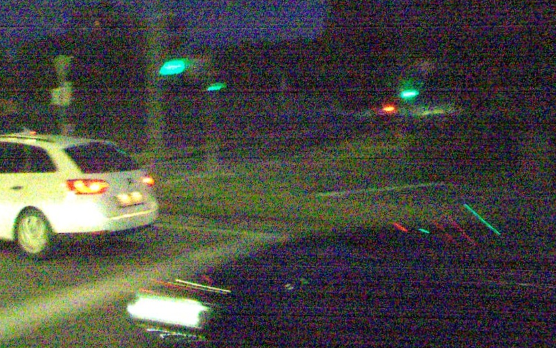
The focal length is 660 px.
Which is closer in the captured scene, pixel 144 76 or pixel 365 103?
pixel 365 103

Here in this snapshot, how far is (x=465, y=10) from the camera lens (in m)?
23.2

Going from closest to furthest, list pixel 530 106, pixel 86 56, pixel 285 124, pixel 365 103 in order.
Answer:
pixel 530 106 → pixel 365 103 → pixel 86 56 → pixel 285 124

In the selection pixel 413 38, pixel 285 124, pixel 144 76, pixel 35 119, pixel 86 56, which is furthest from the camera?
pixel 144 76

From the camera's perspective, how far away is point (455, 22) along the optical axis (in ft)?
76.6

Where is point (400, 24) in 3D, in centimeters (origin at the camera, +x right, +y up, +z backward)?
(497, 599, -2800)

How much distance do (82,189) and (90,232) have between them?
0.46 metres

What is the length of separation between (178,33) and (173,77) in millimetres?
800

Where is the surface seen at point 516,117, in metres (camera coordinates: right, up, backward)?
(8.94, 2.16, -26.82)

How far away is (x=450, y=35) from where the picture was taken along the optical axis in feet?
77.4

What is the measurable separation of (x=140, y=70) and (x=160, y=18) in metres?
53.2

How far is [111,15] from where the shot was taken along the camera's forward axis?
61.6m

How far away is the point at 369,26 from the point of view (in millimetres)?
33562

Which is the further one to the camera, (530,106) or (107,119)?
(107,119)

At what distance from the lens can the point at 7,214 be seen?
7572 millimetres

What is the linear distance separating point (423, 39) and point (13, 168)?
19955mm

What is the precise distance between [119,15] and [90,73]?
465 inches

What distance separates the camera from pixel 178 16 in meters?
12.1

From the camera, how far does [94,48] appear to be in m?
58.7

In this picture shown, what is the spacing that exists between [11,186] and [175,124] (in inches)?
1975

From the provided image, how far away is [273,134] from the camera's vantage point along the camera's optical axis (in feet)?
150

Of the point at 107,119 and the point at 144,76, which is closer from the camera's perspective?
the point at 107,119

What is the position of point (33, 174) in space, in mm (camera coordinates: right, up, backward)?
(-2894, -19, -7495)
